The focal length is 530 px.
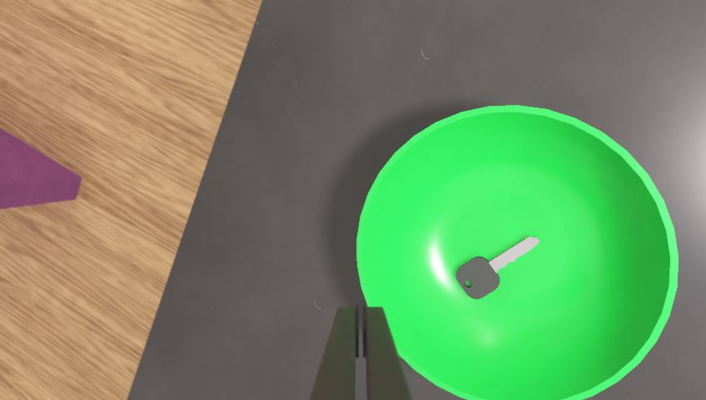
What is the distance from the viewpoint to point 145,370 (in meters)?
0.40

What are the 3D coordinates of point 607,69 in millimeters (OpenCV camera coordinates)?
(127, -65, 263)

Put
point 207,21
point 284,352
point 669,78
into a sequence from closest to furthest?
point 669,78, point 284,352, point 207,21

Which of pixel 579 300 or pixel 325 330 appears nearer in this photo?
pixel 579 300

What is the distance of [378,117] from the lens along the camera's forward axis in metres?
0.31

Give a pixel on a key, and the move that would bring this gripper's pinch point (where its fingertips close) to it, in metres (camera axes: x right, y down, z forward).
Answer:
(488, 270), offset (0.072, 0.005, 0.137)

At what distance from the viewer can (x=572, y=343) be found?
0.26 m

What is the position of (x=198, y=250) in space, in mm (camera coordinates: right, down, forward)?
(-108, 35, 366)

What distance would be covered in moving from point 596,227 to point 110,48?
148.2cm

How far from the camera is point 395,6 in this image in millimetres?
298

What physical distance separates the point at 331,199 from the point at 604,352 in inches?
6.66

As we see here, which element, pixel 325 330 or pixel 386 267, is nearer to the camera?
pixel 386 267

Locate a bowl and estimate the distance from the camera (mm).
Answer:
(550, 291), 280 mm

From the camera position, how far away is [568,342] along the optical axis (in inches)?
10.45

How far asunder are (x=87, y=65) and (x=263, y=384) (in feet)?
4.61

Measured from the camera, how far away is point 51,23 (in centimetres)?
151.0

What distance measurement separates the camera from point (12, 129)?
5.292ft

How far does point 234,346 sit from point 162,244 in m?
1.18

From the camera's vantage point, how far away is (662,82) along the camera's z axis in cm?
25.5
